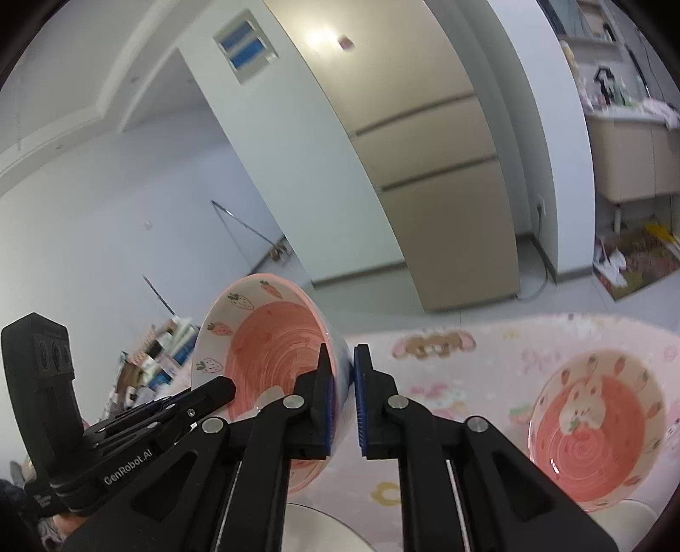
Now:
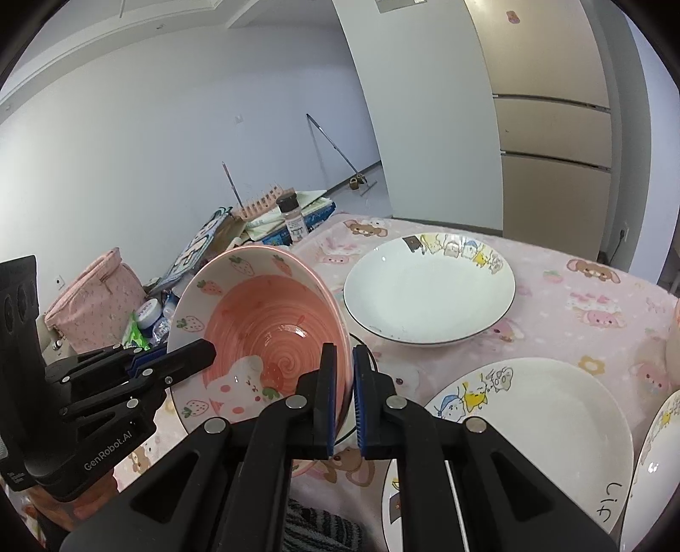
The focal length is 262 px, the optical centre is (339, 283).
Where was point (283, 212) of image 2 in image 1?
[154, 358]
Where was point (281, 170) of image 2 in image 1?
[202, 264]
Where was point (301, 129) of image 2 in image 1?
[209, 217]
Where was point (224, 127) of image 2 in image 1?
[137, 237]
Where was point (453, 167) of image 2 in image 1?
[349, 215]
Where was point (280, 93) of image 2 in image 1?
[181, 187]
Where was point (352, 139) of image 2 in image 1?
[261, 211]
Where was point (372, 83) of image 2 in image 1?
[252, 158]
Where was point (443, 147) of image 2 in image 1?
[334, 200]
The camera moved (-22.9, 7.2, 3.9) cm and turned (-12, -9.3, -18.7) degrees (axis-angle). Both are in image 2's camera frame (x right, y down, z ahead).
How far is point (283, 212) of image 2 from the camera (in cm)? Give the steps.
In image 1: (154, 358)
Lens distortion: too large to triangulate
Depth ≈ 47.0 cm
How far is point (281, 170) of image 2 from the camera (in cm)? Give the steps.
In image 1: (202, 264)
Lens distortion: too large to triangulate
Depth ≈ 256.8 cm
